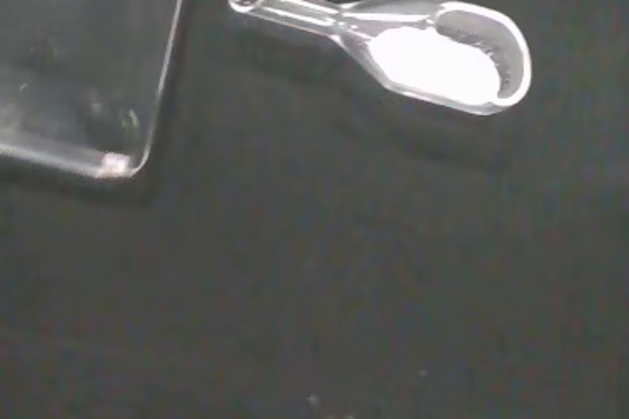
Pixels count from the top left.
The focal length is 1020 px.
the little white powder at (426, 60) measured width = 2.0 centimetres
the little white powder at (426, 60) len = 4.7 centimetres
